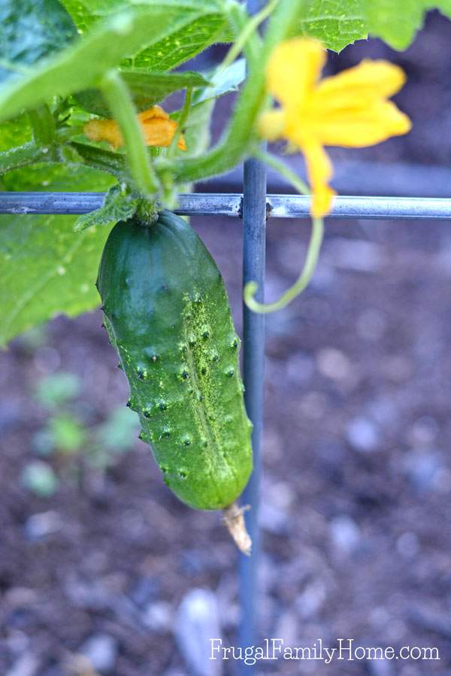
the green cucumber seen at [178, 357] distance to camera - 37.5 centimetres
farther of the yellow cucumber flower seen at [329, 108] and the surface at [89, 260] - The surface at [89, 260]
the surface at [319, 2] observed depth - 35.0 centimetres
